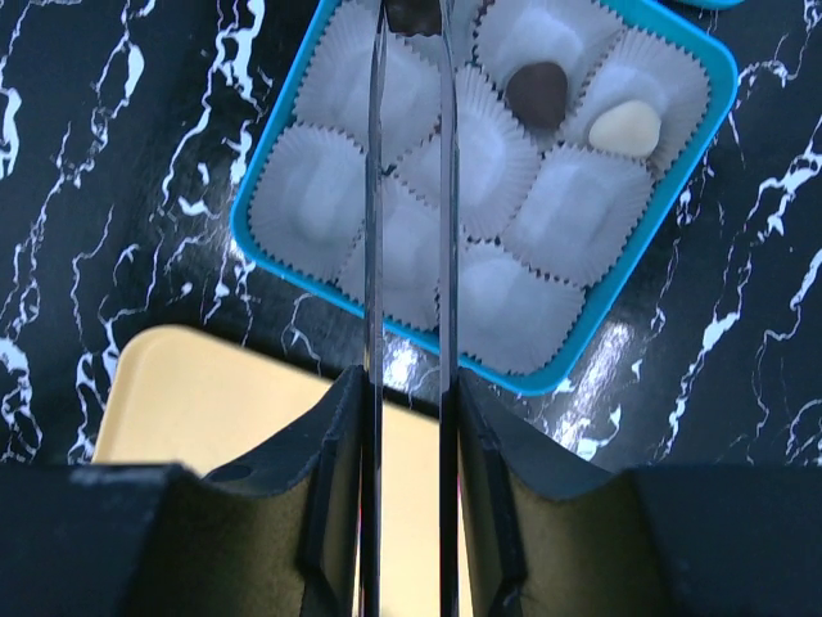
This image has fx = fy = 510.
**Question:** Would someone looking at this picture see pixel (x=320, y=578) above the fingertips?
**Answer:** nope

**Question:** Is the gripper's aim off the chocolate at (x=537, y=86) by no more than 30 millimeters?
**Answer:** nope

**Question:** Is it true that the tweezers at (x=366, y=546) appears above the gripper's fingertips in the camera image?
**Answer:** nope

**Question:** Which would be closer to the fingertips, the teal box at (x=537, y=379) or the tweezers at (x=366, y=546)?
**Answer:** the tweezers

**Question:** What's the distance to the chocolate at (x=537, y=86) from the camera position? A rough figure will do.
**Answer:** 255 millimeters

